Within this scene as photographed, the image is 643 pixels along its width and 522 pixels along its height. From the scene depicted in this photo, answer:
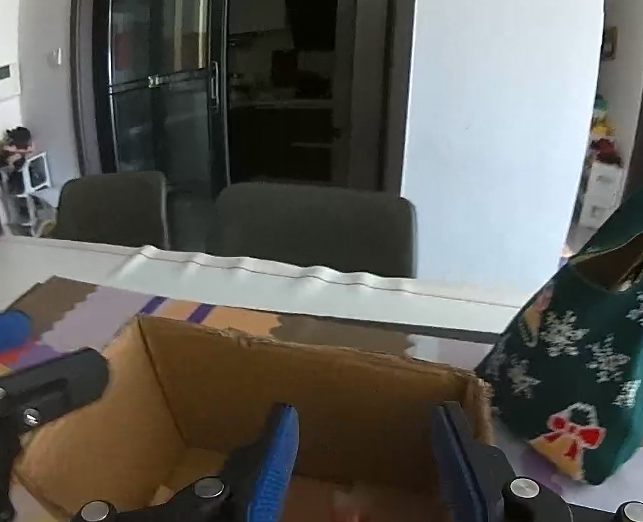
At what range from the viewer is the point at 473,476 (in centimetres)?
7.5

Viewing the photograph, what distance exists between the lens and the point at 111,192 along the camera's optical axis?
2.763ft

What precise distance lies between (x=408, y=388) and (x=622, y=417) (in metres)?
0.19

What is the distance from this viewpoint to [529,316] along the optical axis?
0.947ft

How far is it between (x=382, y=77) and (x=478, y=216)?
0.59 meters

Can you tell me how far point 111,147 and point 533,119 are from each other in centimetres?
180.1

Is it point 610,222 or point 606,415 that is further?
point 610,222

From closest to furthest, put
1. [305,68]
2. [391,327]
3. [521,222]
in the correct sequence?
[391,327], [521,222], [305,68]

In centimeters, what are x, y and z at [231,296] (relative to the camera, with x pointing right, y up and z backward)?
(-13.0, -5.0, -56.4)

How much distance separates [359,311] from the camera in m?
0.53

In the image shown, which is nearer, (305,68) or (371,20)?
(371,20)

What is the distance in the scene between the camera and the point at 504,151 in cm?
113.7

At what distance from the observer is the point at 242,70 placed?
3.35 metres

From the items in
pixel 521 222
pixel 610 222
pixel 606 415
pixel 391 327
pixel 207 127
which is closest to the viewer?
pixel 606 415

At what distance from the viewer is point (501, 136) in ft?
3.67

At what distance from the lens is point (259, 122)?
3341 mm

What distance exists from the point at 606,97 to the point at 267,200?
12.405 ft

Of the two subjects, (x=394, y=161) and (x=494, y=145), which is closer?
(x=494, y=145)

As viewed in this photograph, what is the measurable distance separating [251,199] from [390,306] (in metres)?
0.31

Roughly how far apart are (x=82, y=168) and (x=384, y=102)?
145.0 centimetres

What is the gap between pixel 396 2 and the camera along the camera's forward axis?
1.03 m

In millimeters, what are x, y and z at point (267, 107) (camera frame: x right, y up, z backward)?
(-485, 1336, -3271)

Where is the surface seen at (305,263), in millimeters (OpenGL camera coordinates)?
(-27, -5, -664)
